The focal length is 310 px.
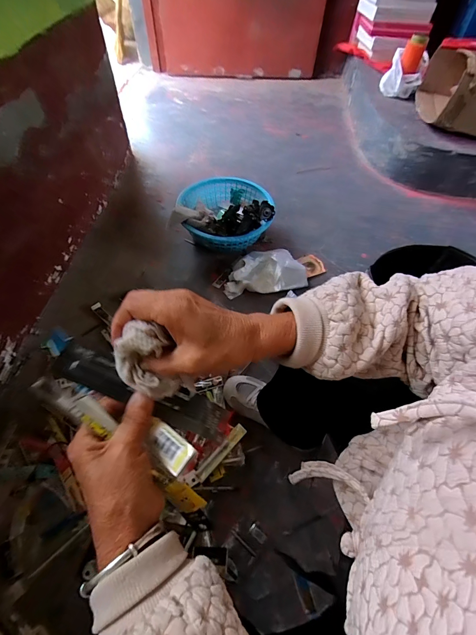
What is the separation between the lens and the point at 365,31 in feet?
5.498

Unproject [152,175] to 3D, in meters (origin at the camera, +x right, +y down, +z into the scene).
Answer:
(-0.360, -0.596, 1.299)

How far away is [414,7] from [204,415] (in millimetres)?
2454

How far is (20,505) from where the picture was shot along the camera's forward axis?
2.069ft

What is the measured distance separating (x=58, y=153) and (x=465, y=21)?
2.464m

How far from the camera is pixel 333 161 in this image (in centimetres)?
144.2

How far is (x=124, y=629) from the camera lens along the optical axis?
182mm

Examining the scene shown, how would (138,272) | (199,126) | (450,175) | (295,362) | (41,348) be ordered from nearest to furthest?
1. (295,362)
2. (41,348)
3. (138,272)
4. (450,175)
5. (199,126)

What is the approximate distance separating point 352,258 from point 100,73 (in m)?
1.072

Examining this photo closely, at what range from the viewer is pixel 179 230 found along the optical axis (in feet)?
3.729

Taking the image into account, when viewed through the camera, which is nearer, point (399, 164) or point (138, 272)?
point (138, 272)

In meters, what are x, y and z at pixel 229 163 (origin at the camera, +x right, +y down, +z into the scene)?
(-0.035, -0.680, 1.370)

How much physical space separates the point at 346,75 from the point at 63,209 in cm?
179.2

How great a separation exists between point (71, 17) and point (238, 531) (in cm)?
138.2

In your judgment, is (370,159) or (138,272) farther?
(370,159)

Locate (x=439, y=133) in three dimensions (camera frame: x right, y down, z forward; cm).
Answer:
(79.3, -72.6, 121.9)

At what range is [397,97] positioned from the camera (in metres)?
1.442

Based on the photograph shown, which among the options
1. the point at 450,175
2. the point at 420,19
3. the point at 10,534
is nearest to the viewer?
the point at 10,534

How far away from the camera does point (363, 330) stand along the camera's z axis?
0.282m

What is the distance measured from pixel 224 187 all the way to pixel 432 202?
0.878 metres

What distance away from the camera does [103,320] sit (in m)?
0.899

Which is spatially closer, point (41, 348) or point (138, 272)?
point (41, 348)

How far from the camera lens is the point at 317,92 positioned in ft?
6.296
